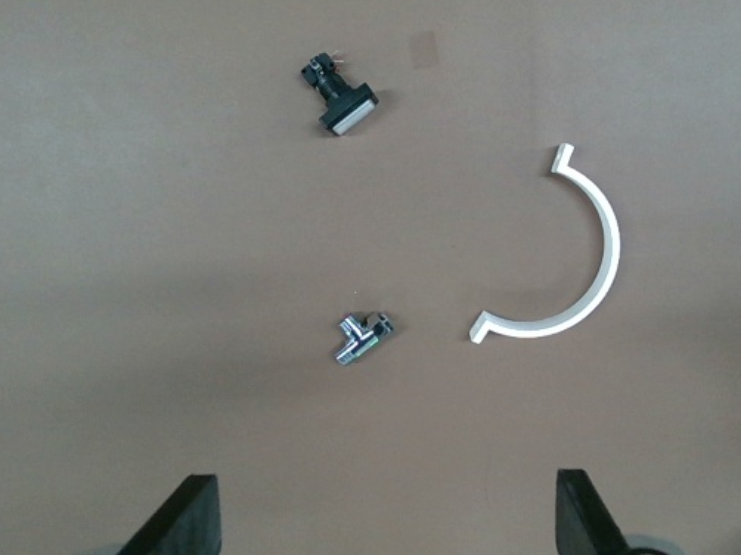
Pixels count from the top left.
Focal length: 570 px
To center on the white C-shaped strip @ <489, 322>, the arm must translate right.
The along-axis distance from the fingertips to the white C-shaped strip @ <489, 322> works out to 35.9 centimetres.
